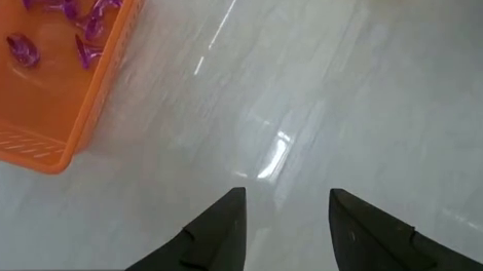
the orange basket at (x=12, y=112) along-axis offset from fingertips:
4.5 in.
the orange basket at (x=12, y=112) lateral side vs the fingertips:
Left.
